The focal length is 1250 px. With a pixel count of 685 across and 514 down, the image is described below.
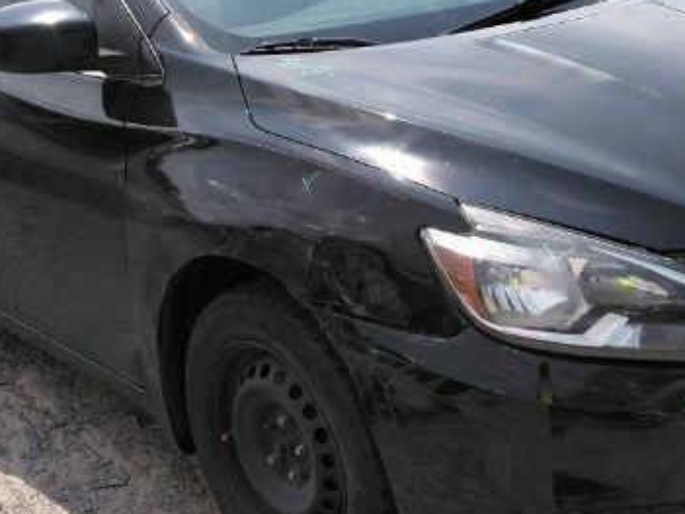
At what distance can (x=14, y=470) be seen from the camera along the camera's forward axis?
12.2ft

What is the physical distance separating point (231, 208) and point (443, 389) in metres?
0.68

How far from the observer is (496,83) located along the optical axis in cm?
268

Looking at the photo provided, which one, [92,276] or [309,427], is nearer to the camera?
[309,427]

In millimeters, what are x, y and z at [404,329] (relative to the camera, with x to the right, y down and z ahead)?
(119, 137, 2363)

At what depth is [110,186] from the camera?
10.2 ft

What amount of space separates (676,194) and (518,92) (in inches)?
18.2

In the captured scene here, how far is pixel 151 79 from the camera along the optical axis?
9.83 ft

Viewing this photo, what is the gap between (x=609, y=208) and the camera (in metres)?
2.30

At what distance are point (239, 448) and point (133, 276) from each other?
493 mm

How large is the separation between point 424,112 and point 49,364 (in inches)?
89.1

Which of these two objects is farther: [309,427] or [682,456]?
[309,427]

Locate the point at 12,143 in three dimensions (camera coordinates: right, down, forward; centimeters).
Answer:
(-89, -31, 344)

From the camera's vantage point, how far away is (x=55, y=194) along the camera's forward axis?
10.9 feet

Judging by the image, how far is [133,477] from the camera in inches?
141

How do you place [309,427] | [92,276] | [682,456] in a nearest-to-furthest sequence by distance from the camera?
[682,456] < [309,427] < [92,276]

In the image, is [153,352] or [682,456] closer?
[682,456]

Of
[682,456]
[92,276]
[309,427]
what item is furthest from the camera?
[92,276]

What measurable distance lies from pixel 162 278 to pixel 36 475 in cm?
103

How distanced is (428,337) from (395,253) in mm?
177

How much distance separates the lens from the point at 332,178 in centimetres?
252

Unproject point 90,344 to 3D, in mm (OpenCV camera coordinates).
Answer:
(-670, 235, 3383)

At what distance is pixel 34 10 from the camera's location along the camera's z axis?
2984 mm
